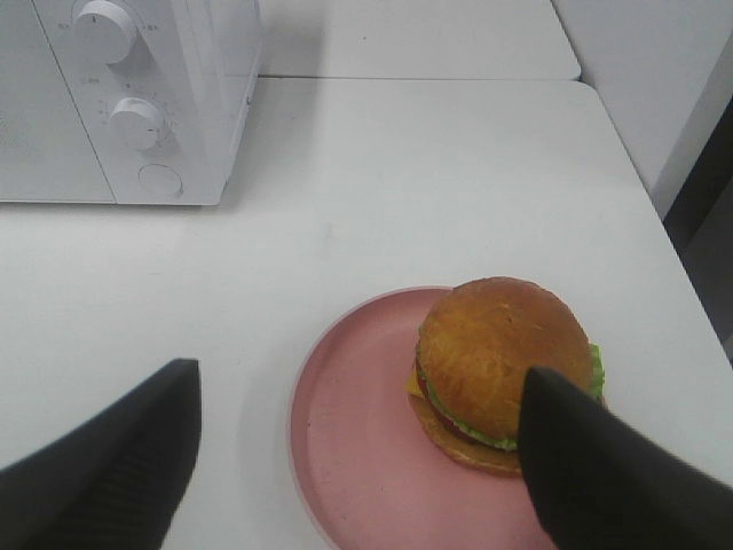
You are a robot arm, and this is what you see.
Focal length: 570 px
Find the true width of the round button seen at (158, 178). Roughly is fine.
0.03 meters.

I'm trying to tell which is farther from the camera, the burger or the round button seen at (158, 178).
The round button.

